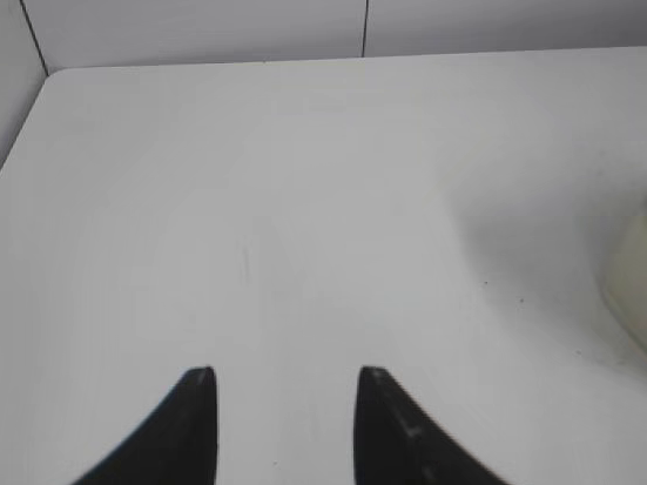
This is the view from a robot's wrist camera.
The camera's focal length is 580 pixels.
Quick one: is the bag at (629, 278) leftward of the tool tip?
No.
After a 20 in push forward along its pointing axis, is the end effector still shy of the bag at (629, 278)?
No.
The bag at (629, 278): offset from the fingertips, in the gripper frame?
Right 9.5 in; down 3.4 in; forward 10.5 in.
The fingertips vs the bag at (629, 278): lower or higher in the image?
Lower.
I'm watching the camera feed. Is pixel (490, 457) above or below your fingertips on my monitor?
Below.
